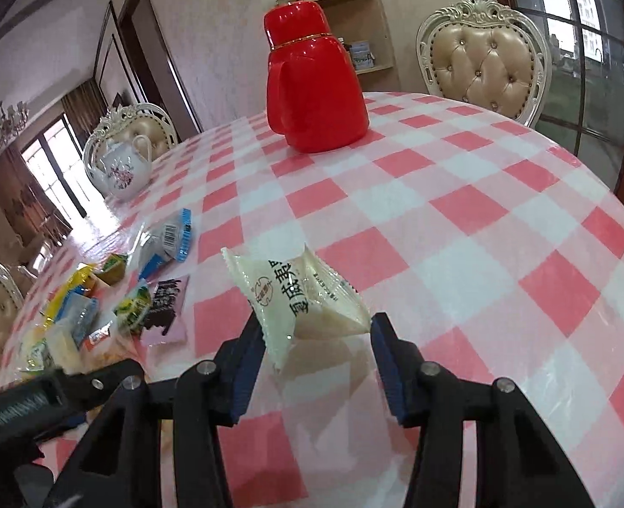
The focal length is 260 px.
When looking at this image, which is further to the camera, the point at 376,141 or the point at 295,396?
the point at 376,141

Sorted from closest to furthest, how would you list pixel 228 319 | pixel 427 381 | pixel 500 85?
pixel 427 381, pixel 228 319, pixel 500 85

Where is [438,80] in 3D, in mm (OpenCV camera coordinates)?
(475, -661, 758)

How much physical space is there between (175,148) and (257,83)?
20.54 inches

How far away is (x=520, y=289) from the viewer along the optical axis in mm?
130

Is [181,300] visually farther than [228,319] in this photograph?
Yes

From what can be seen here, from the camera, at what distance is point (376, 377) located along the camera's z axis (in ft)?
0.418

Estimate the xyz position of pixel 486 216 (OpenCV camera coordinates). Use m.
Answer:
(0.145, -0.031, 0.183)

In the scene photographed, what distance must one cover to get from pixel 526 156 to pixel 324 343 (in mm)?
318

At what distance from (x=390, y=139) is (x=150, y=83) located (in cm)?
264.6

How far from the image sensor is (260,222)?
0.267 m

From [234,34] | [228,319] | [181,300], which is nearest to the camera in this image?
[228,319]

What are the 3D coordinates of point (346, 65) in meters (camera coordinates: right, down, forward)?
(0.044, -0.253, 0.286)

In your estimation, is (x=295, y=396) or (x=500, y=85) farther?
(x=500, y=85)

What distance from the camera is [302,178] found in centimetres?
31.2

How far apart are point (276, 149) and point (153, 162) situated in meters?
0.612

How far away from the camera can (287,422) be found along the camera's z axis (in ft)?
0.400

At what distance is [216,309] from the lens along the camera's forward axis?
0.197m

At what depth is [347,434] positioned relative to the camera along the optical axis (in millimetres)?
109

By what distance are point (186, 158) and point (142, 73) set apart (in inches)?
87.45

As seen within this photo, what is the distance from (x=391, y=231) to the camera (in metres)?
0.203

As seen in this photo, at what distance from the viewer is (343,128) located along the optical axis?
32.9 cm

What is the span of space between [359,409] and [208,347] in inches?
4.51
